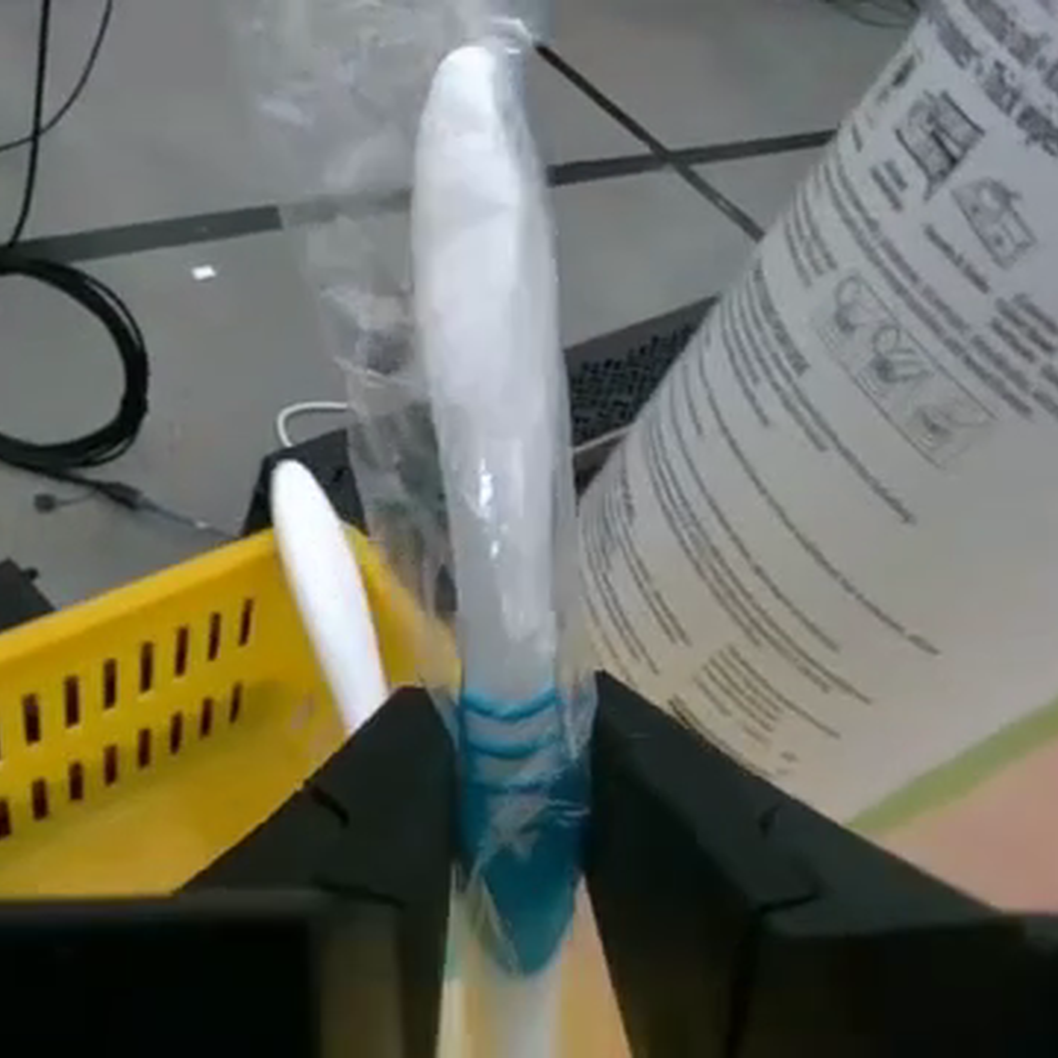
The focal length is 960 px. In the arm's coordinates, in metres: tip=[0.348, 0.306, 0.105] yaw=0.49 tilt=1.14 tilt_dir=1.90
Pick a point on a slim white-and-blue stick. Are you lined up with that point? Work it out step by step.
Slim white-and-blue stick: at (480, 442)
Spot straight below the gripper: (510, 704)
Offset right in the image: about -0.014 m
Offset up in the image: about 0.010 m
Image right, in the arm's axes = (cos(yaw), sin(yaw)) = (cos(0.49), sin(0.49)) = (0.882, 0.471)
Image up, in the arm's axes = (-sin(yaw), cos(yaw)) = (-0.471, 0.882)
Move = offset right * image right + offset up * image up = -0.014 * (0.882, 0.471) + 0.010 * (-0.471, 0.882) = (-0.017, 0.002) m
New position = tip + move = (0.348, 0.306) + (-0.017, 0.002) = (0.331, 0.308) m
Distance to move = sqrt((-0.017)^2 + 0.002^2) = 0.017 m
Lined up (within 0.02 m)? 0.017 < 0.02, so yes
